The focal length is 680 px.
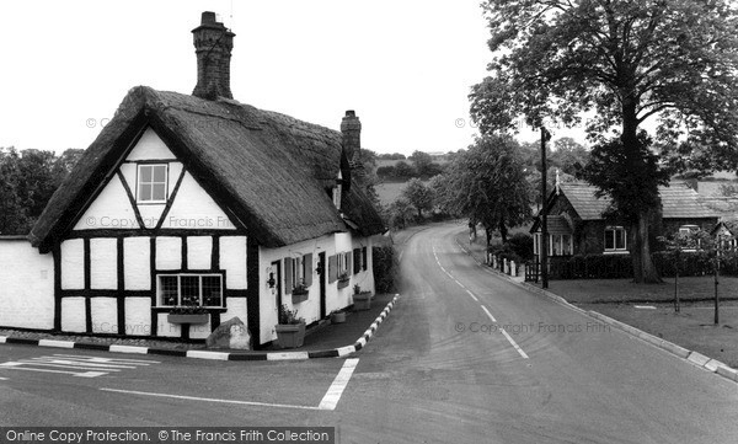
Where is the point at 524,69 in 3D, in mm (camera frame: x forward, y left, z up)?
(31391, -7220, 7078)

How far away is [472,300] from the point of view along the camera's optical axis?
3075cm

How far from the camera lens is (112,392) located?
1133cm

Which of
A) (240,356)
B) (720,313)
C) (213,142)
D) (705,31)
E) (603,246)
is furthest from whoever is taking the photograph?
(603,246)

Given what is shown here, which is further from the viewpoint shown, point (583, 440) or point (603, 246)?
point (603, 246)

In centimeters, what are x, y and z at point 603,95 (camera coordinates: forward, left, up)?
(3384, -1172, 634)

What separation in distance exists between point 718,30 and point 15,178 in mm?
56819

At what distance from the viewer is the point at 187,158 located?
17312 mm

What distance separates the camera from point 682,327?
66.4 feet

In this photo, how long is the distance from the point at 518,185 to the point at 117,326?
145 ft

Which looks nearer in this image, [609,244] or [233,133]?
[233,133]

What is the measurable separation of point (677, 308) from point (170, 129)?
18235mm

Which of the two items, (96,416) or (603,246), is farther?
(603,246)

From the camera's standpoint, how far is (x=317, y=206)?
74.5 ft

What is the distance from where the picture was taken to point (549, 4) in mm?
31703

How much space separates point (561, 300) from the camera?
2962cm

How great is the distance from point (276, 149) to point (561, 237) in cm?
2786

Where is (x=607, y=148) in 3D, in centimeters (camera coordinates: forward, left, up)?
(3344, -1176, 365)

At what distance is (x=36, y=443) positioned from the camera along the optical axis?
8.60 meters

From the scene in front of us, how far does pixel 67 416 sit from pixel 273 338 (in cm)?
865

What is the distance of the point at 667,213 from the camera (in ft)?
140

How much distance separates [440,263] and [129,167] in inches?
1599

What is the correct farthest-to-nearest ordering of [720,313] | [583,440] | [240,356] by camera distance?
[720,313]
[240,356]
[583,440]
